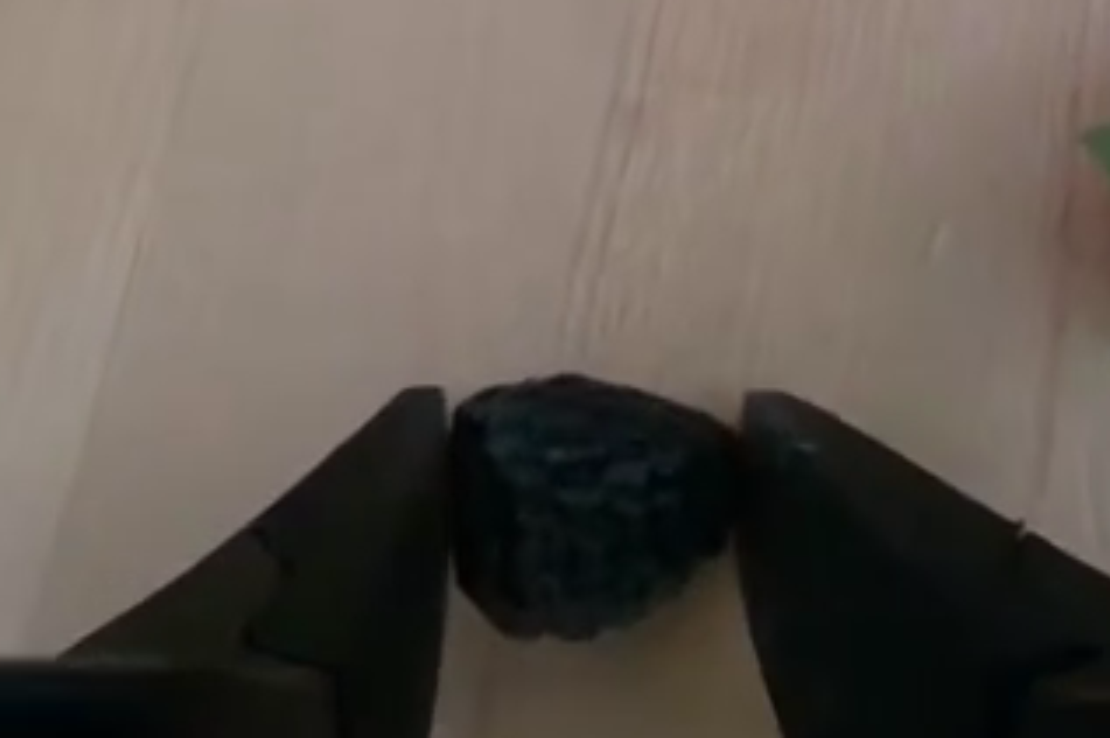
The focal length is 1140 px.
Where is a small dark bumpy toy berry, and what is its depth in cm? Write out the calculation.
Location: (590, 505)
Edges: (593, 379), (593, 634)
Span in the image = 634 - 379 = 255 px
Physical span ≈ 2.0 cm
Depth = focal length * physical span / span in the image = 1140 * 2.0 / 255 = 8.9 cm
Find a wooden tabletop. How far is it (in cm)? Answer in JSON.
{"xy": [29, 22], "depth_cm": 11.7}
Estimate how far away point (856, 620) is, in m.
0.064
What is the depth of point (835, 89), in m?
0.104
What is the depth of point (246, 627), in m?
0.060
